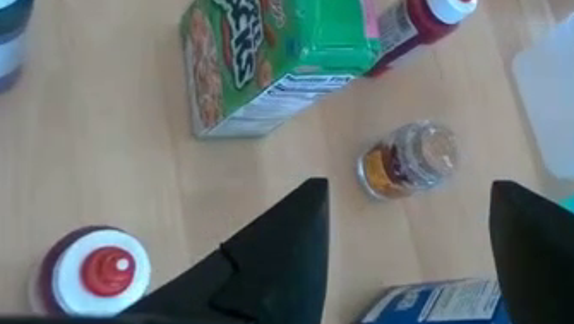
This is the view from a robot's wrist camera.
Work out how far point <278, 62> is from the camera's viewpoint.
22.6 cm
Tell me how far into the scene point <26, 246> sits, measured from the camera.
26.7 cm
From this vantage point, how far off is point <242, 264>?
7.3 cm
Which one's further back, point <446, 299> or point <533, 119>?
Point <533, 119>
